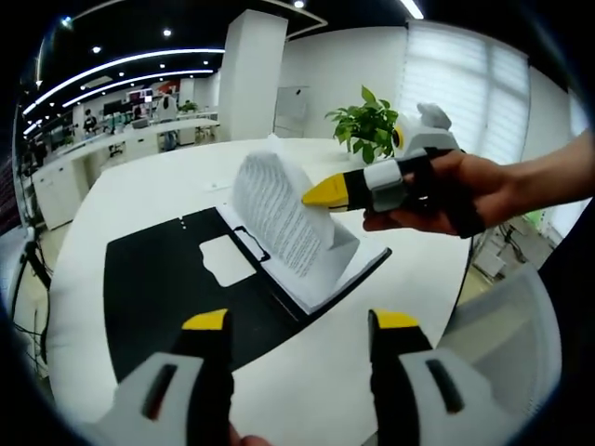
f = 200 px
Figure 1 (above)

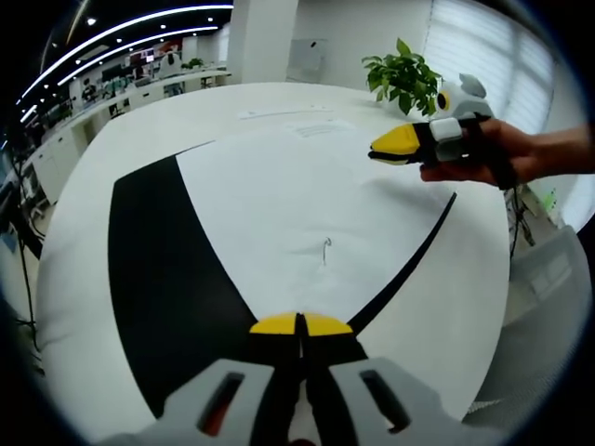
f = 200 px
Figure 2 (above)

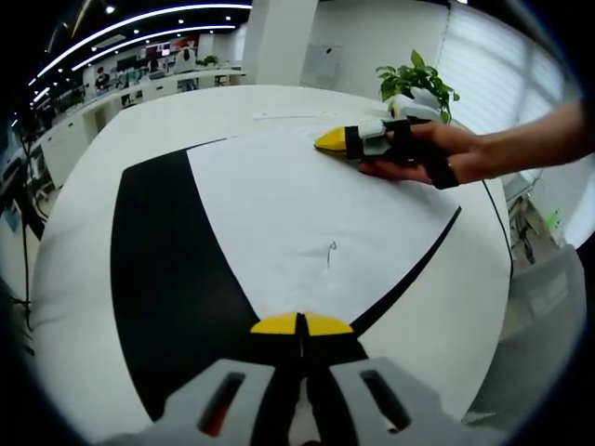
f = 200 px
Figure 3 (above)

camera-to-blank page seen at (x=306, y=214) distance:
0.2 m
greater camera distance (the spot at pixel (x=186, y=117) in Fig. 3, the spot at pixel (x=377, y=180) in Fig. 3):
The spot at pixel (x=186, y=117) in Fig. 3
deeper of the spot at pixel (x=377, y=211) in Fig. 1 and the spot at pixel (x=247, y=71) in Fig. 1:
The spot at pixel (x=247, y=71) in Fig. 1
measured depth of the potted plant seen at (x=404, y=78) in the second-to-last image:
0.6 m
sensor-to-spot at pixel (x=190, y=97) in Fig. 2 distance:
0.6 m
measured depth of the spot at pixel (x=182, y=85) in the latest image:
2.8 m
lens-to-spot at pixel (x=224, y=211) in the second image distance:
0.2 m
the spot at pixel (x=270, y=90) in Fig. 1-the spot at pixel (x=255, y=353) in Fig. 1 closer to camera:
The spot at pixel (x=255, y=353) in Fig. 1
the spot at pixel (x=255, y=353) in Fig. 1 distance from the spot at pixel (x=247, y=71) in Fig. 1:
3.0 m
